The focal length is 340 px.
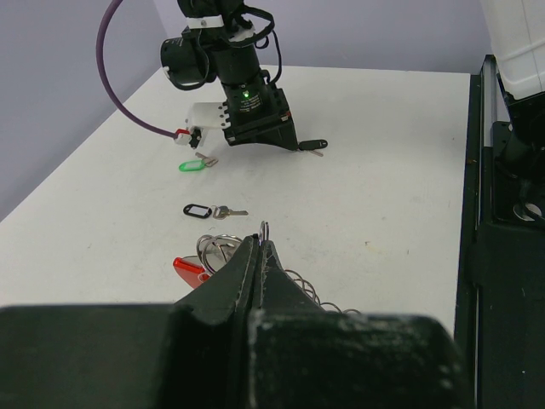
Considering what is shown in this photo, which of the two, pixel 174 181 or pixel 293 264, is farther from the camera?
pixel 174 181

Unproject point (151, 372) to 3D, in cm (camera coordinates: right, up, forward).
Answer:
(-1.1, -1.5, 3.1)

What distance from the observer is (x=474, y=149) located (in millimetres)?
501

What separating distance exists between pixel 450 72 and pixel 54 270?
80.2cm

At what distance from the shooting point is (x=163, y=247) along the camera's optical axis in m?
0.477

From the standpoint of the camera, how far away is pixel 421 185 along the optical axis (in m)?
0.474

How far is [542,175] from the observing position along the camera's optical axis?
0.423 meters

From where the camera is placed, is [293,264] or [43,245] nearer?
[293,264]

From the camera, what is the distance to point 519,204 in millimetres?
417

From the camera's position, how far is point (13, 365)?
1.19 inches

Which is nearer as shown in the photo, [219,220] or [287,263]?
[287,263]

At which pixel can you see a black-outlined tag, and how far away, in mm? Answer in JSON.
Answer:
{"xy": [197, 210], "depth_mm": 509}

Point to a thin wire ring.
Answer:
[264, 228]

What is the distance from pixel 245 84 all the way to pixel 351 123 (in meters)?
0.232

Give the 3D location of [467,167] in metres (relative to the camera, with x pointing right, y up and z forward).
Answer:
(0.285, 0.059, 0.482)

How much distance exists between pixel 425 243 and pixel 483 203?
0.338 feet

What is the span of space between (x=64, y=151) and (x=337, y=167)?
0.546 m

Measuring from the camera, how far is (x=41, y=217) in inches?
22.01

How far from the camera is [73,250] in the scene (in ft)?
1.645
